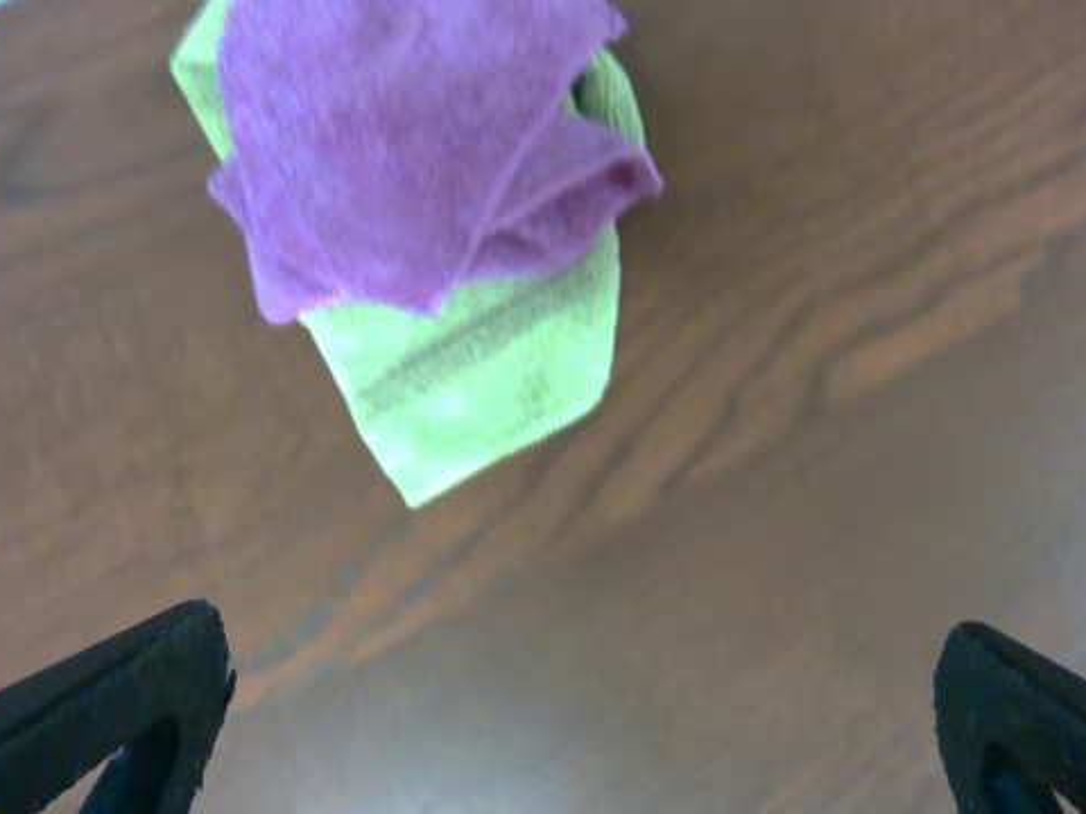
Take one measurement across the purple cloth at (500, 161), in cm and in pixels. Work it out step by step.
Actual span ≈ 16.0 cm
Edges: (227, 161), (650, 161)
Apparent span = 650 - 227 = 423 px
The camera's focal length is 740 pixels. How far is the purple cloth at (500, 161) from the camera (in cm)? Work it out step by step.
Depth = focal length × actual span / apparent span = 740 × 16.0 / 423 = 28.0 cm
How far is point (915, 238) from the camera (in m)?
0.324
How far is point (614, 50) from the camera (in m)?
0.342
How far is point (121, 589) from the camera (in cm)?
29.6
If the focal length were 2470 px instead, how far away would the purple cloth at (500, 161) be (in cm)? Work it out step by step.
Depth = focal length × actual span / apparent span = 2470 × 16.0 / 423 = 93.4 cm
